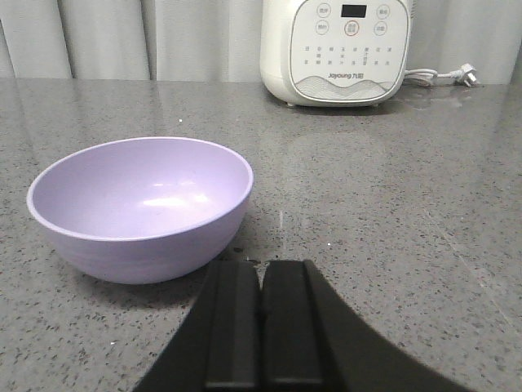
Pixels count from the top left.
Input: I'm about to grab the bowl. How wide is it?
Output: about 112 mm
